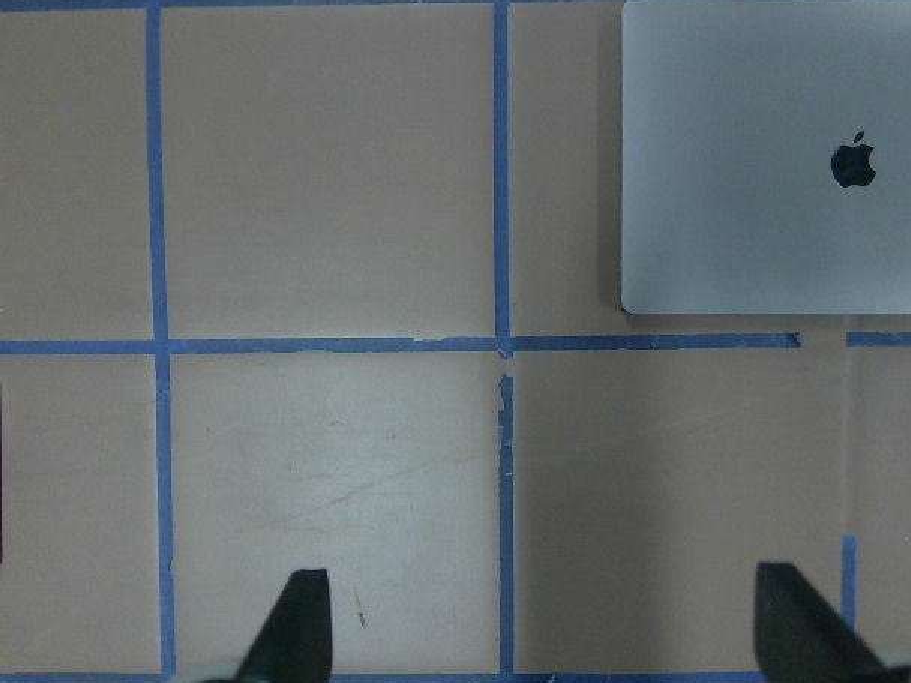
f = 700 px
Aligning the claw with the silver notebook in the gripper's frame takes 20cm to the right and 14cm up.
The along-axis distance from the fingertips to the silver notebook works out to 33cm.
